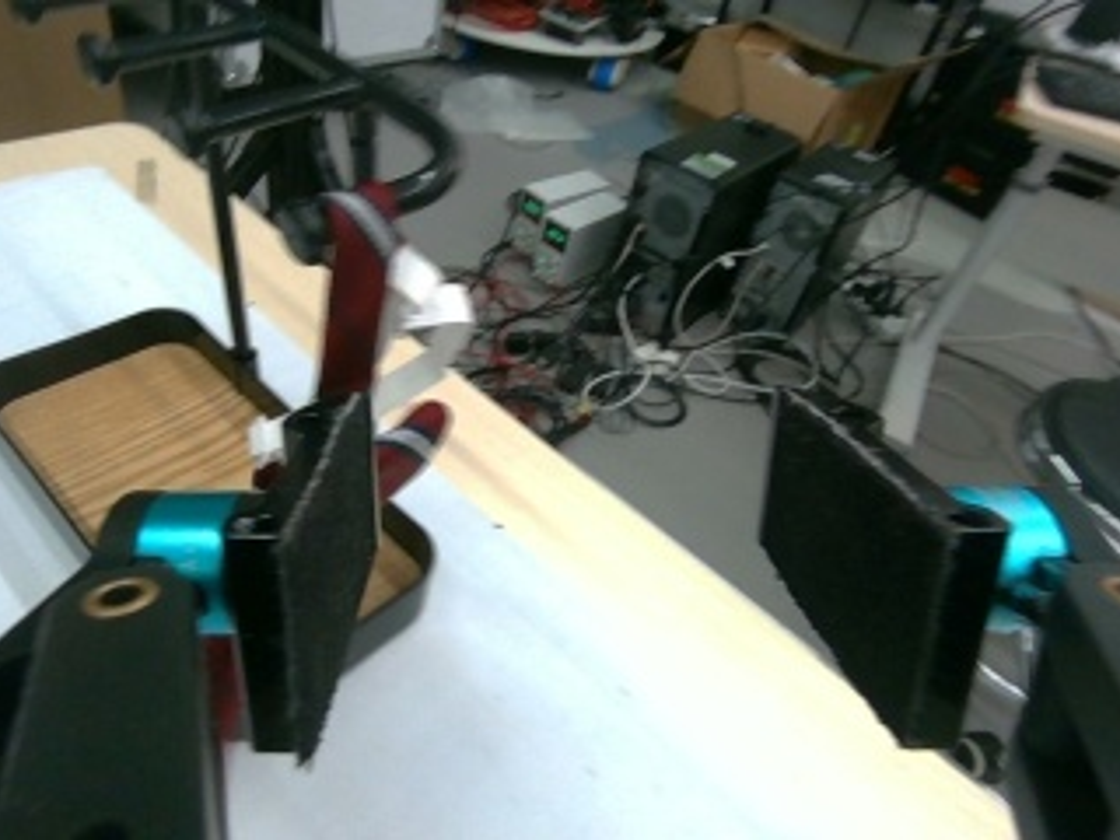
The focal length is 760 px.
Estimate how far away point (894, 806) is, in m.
0.280
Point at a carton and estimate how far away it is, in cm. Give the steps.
Position in the image: (764, 71)
Endpoints: (686, 62), (894, 107)
Apparent size = √((894 − 686)² + (107 − 62)²) = 213 px
Physical size ≈ 66.3 cm
Distance = focal length × physical size / apparent size = 760 × 66.3 / 213 = 236.6 cm
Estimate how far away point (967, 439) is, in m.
1.533
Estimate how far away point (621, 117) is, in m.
2.574
